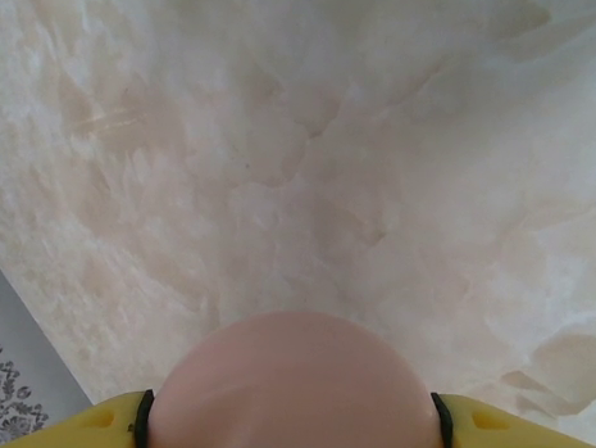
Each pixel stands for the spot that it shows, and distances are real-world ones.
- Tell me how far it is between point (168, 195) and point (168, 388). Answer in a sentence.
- The vector from point (168, 195) to point (168, 388) has a length of 0.20 m.
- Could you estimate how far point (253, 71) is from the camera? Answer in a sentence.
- The z-distance from the camera to point (253, 71) is 0.19 m.
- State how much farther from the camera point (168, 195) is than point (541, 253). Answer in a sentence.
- Measured from the camera, point (168, 195) sits behind point (541, 253) by 0.12 m.
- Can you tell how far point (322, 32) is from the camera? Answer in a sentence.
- The range from the camera to point (322, 32) is 0.17 m.
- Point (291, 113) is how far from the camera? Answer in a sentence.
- The estimated depth of point (291, 113) from the camera is 0.19 m.
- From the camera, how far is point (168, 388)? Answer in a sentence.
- Along the camera's viewing axis, point (168, 388) is 0.08 m out.
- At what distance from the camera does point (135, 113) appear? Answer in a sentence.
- The camera is separated from point (135, 113) by 0.25 m.
